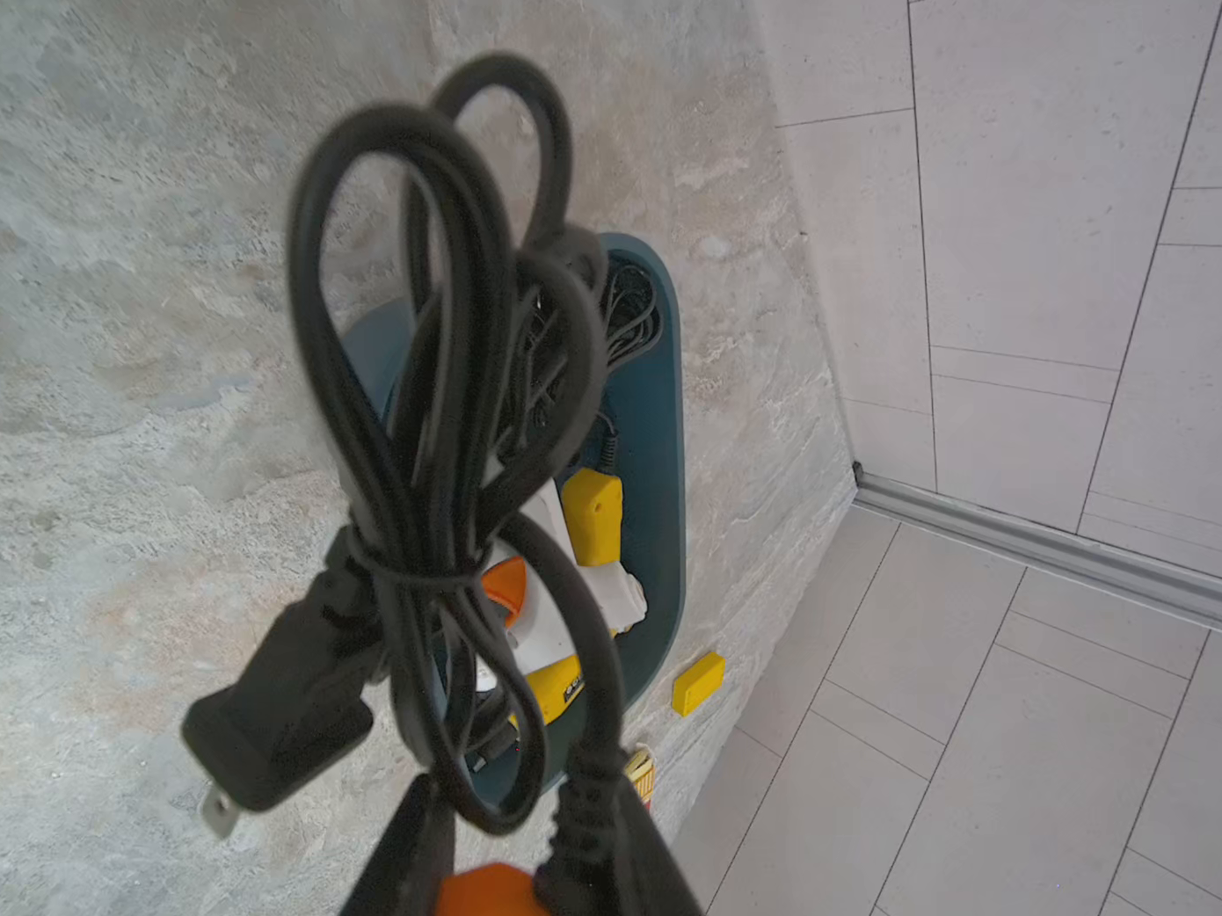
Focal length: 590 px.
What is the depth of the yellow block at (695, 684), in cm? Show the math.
Actual size: about 6.6 cm
Edges: (672, 706), (724, 659)
Size in pixels = sqrt((724 - 672)^2 + (706 - 659)^2) = 70 px
Depth = focal length * actual size / size in pixels = 590 * 6.6 / 70 = 55.6 cm
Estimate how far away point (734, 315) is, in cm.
41.6
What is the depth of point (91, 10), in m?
0.16
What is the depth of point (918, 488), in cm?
64.7
